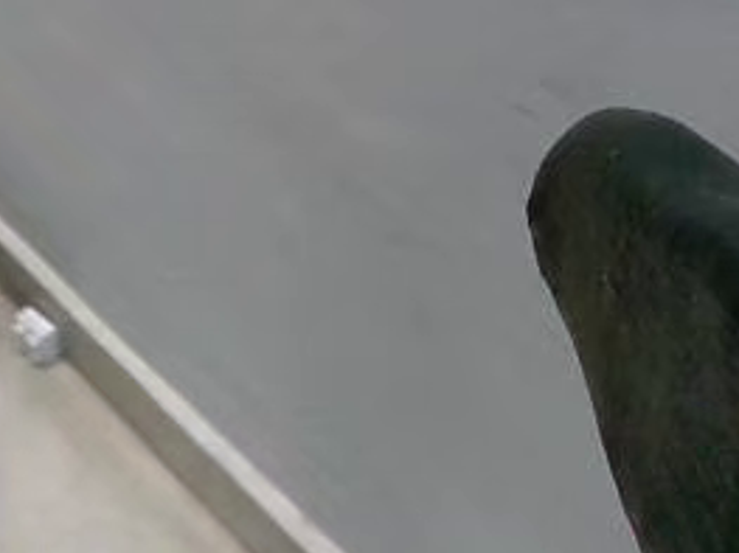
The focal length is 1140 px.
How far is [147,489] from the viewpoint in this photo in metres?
0.88

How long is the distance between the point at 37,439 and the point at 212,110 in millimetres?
412

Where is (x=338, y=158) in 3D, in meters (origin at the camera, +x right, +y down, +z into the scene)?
(-0.015, -0.055, 0.527)

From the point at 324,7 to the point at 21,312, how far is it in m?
0.53

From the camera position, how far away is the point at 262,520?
81.7 cm

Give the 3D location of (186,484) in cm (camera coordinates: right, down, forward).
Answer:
(-13.9, 15.6, 87.5)

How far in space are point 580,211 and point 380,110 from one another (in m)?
0.39

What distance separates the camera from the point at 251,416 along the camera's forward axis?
77.4 centimetres

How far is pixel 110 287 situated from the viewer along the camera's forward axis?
81.6 cm

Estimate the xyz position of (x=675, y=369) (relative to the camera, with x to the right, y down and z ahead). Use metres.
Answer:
(0.020, 0.006, 0.083)

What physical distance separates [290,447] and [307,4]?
357 mm

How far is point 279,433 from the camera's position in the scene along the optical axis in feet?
2.49

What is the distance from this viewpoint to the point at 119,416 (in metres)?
0.90

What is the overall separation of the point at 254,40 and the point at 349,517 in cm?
35.0

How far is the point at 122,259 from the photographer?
30.68 inches

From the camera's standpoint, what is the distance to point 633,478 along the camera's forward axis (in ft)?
0.30

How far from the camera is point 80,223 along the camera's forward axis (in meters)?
0.80

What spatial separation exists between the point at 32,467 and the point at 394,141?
510 mm
